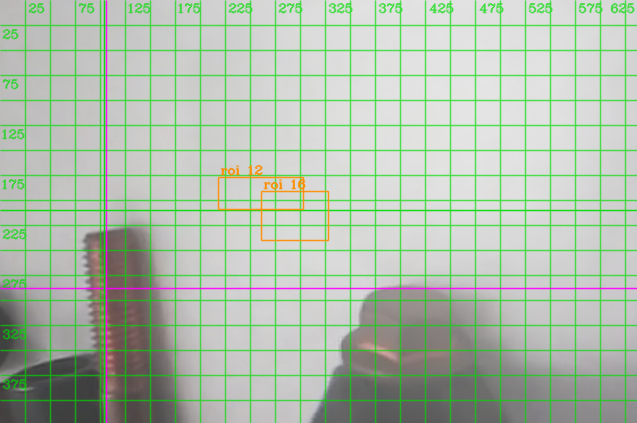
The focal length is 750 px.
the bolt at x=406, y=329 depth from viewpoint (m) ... 0.102
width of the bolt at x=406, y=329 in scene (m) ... 0.017
